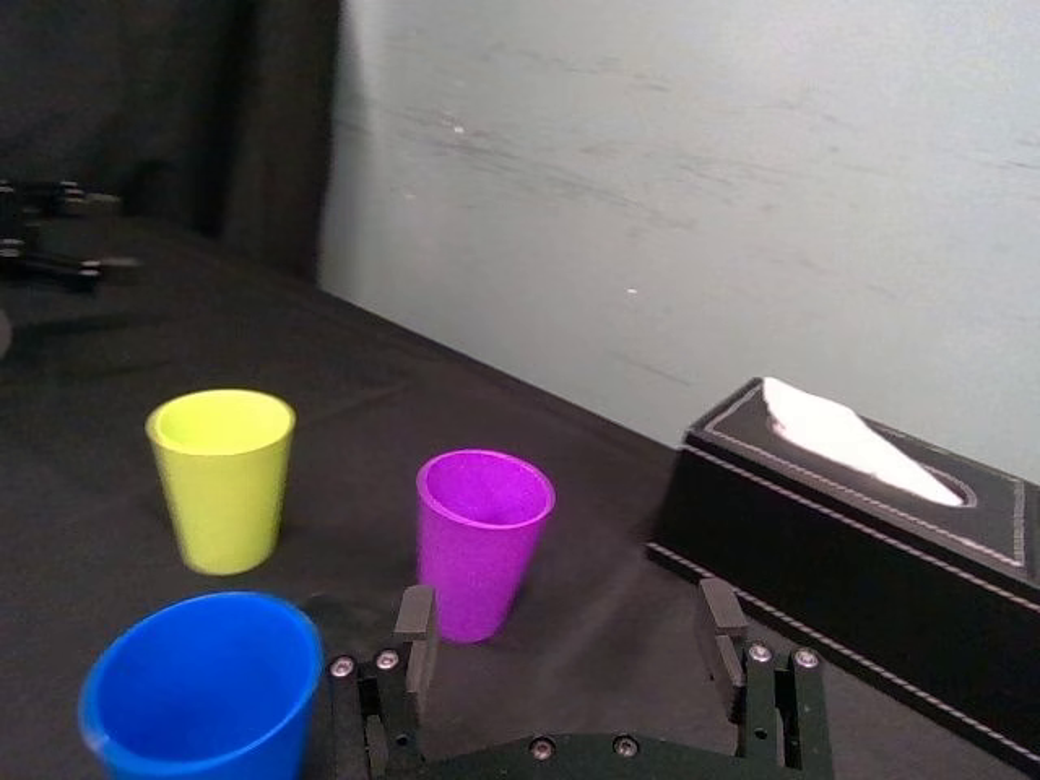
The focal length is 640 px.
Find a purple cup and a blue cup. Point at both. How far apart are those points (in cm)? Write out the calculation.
Purple cup: pixel (485, 502), depth ≈ 34.2 cm
Blue cup: pixel (200, 694), depth ≈ 22.8 cm
Offset in the image plane ≈ 10.8 cm
Depth offset = 34.2 − 22.8 = 11.4 cm
Total distance = √(offset in the image plane² + depth offset²) = √(10.8² + 11.4²) = 15.7 cm
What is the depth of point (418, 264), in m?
1.008
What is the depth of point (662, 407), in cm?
82.4
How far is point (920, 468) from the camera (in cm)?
35.3
